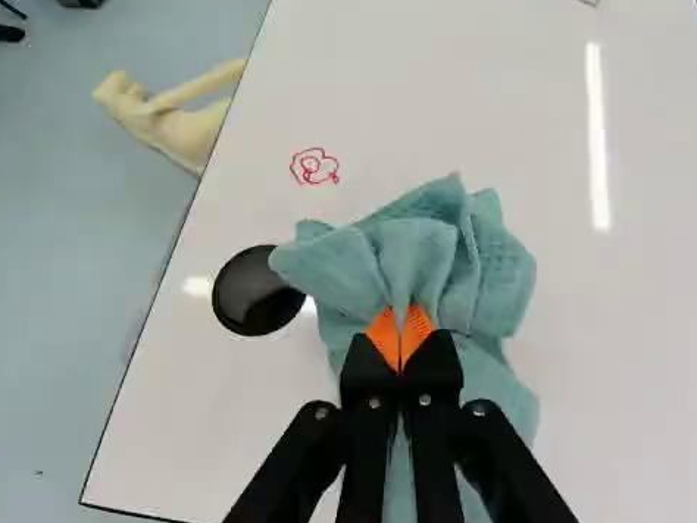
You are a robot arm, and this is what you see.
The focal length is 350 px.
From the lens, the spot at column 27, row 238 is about 137 centimetres away.
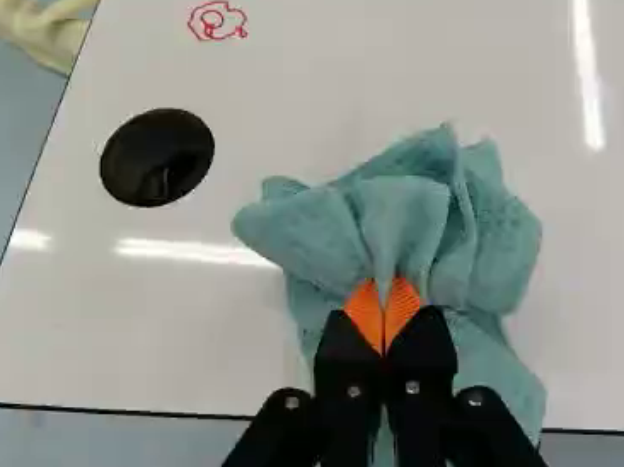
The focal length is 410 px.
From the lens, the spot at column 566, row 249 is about 27 centimetres away.
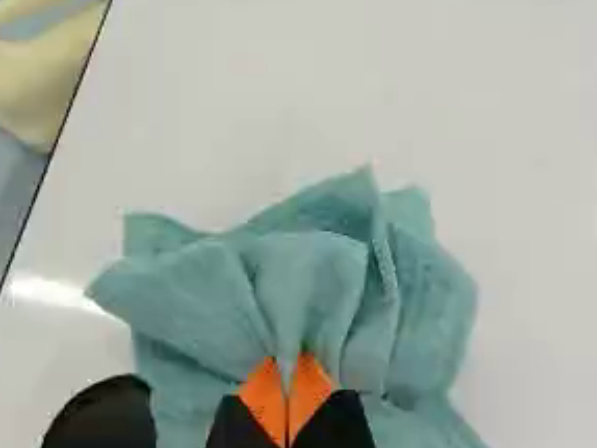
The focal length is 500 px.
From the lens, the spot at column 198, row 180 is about 30 centimetres away.
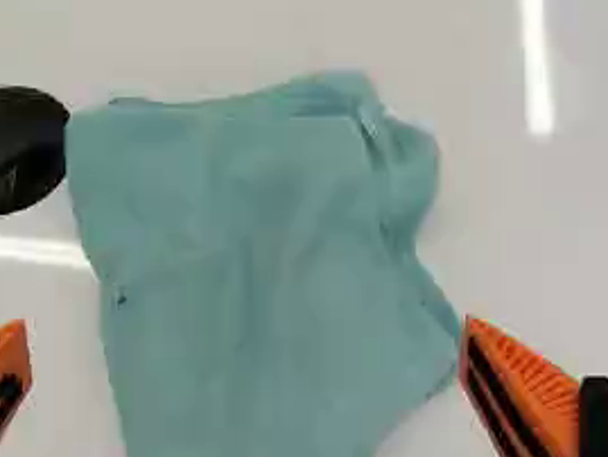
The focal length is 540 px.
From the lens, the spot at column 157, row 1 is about 36 centimetres away.
